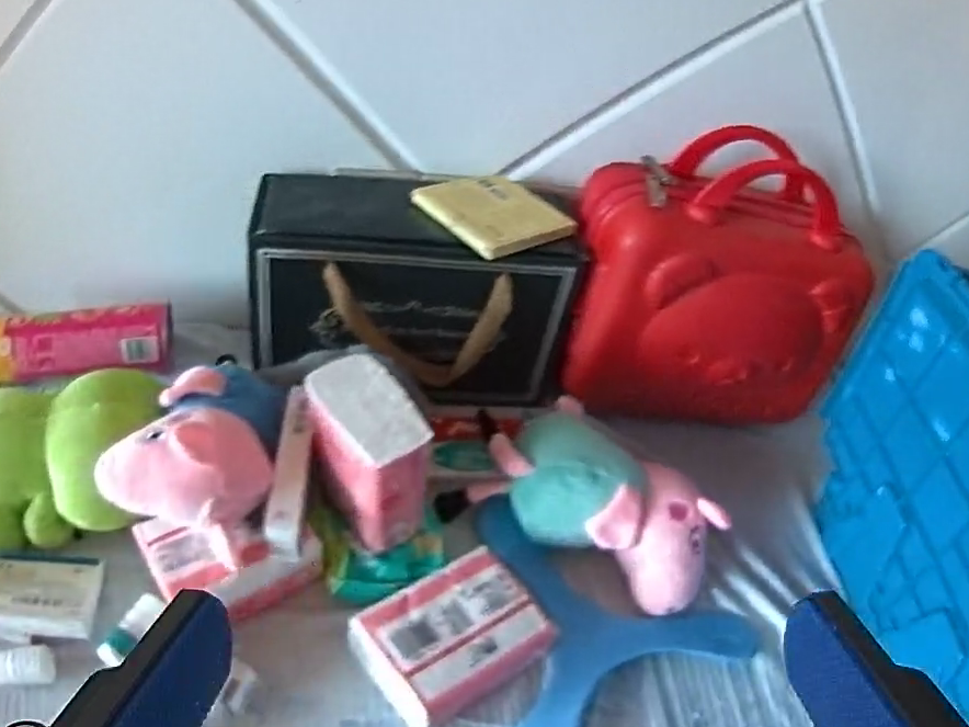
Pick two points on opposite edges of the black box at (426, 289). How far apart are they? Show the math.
True size ~ 28.1 cm
Edge pixels: (249, 254), (571, 318)
Size in pixels = sqrt((571 - 249)**2 + (318 - 254)**2) = 328 px
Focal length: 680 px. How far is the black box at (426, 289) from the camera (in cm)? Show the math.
Distance = focal length * true size / size in pixels = 680 * 28.1 / 328 = 58.3 cm
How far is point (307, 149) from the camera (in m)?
0.570
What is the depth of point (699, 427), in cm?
70.5
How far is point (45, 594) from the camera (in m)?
0.387
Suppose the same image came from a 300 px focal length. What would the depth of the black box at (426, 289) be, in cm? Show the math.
Distance = focal length * true size / size in pixels = 300 * 28.1 / 328 = 25.7 cm
